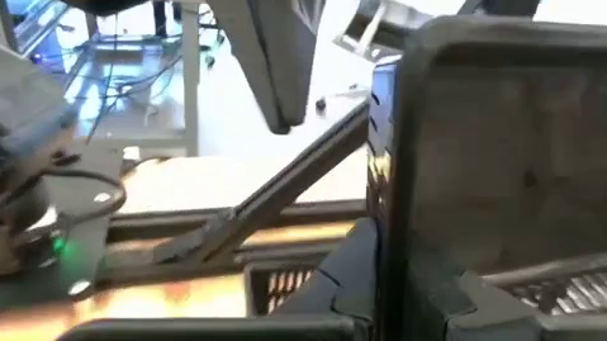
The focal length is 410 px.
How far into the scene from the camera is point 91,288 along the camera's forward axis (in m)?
0.316

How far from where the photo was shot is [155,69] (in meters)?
2.237

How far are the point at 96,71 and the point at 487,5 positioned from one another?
7.329ft

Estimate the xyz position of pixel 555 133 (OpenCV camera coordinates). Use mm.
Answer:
(87, -13, 133)

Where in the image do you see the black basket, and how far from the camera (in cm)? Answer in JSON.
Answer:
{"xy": [564, 174], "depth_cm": 14.0}

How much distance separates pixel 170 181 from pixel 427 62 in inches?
17.03

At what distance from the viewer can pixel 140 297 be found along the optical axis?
13.51 inches

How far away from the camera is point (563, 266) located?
152 millimetres

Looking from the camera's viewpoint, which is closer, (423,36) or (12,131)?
(423,36)

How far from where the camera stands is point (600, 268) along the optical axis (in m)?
0.155

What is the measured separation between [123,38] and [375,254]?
2.625 meters

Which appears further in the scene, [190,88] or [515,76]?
[190,88]

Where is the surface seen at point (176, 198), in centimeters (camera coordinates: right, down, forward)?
(-13.3, 2.9, 44.8)

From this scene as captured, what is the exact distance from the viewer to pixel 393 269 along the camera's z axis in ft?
0.273

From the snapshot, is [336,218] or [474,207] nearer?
[474,207]

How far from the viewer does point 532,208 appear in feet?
0.467

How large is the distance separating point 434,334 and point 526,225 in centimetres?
10.3

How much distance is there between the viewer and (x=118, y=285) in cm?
34.9
